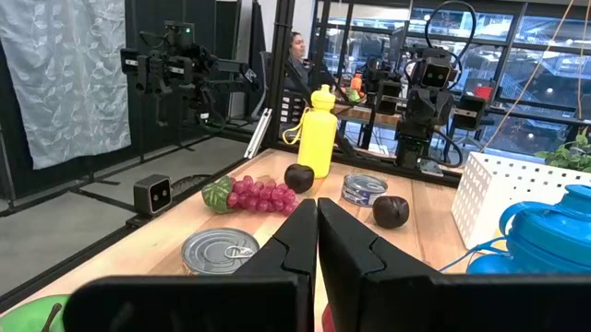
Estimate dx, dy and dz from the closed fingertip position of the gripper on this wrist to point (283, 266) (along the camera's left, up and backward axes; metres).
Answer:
(0.013, -0.002, 0.048)

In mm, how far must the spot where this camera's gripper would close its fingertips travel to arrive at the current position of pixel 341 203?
456

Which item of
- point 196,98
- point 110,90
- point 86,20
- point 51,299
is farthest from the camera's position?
point 110,90

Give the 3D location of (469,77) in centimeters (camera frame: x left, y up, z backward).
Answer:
(-234.8, 116.7, -398.9)

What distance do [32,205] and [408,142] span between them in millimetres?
2301

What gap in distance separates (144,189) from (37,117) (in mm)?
2033

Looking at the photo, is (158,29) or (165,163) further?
(165,163)

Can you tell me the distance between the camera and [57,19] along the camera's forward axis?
71.85 inches

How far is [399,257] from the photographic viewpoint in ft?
0.215

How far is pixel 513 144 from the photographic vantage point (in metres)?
3.963

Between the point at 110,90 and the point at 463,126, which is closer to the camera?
the point at 463,126

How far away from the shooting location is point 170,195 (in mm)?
453

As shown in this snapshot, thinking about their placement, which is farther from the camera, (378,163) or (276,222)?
(378,163)

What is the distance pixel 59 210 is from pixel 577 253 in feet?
7.836

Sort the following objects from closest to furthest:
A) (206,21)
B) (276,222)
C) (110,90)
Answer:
(276,222), (110,90), (206,21)

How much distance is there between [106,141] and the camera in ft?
7.774

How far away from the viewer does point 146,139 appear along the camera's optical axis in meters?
2.823

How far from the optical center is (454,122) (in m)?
0.582

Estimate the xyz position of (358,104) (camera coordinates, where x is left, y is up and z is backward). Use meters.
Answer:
(-0.387, 0.356, -1.800)

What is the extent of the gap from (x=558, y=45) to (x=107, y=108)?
4.909 metres

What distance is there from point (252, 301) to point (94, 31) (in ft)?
8.597

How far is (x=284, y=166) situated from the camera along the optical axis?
2.313ft

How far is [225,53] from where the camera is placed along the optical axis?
3.594 m

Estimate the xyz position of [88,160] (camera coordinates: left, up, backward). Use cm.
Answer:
(158.0, 2.4, -228.8)

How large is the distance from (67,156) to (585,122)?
211.00 inches

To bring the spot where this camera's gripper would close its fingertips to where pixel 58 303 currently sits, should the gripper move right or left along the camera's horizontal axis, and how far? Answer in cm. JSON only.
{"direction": "left", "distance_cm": 16.3}

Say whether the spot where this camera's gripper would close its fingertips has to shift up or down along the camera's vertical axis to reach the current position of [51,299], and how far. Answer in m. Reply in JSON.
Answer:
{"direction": "down", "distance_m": 0.072}
